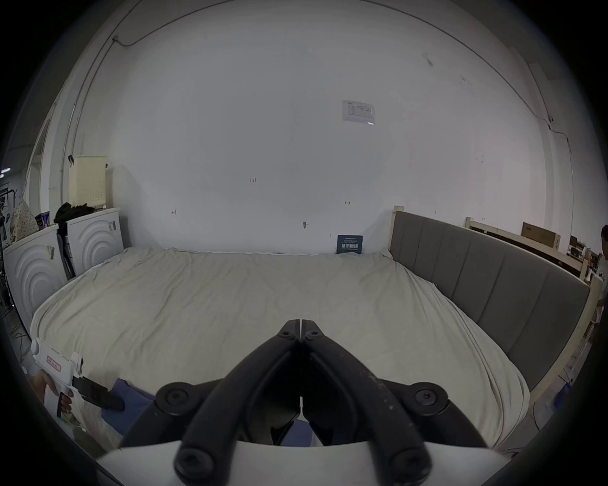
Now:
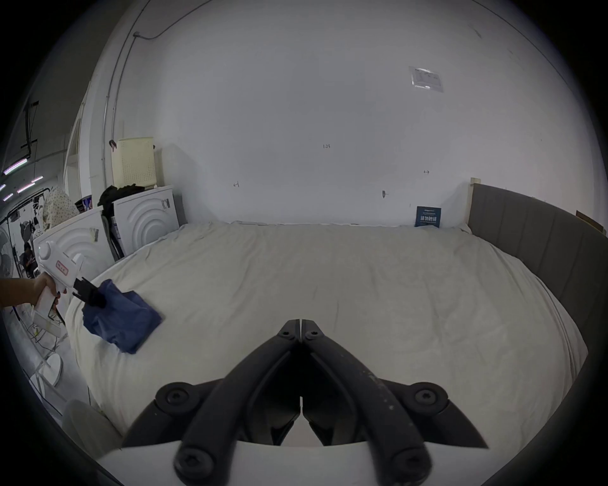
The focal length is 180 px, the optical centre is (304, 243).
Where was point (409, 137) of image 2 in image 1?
[331, 171]
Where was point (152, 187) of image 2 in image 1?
[101, 207]
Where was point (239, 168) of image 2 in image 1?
[177, 197]
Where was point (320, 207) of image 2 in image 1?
[246, 237]
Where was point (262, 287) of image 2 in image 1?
[176, 311]
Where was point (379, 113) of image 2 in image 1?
[304, 148]
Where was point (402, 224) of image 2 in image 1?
[322, 252]
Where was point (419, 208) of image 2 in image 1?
[340, 236]
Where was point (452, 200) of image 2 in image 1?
[375, 228]
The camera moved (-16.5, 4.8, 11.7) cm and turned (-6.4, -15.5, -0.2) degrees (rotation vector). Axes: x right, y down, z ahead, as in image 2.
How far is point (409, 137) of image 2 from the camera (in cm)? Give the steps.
In image 1: (331, 171)
Lens distortion: too large to triangulate
Estimated depth ≈ 82.4 cm
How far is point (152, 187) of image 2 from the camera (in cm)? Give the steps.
In image 1: (101, 207)
Lens distortion: too large to triangulate
Estimated depth ≈ 118.5 cm
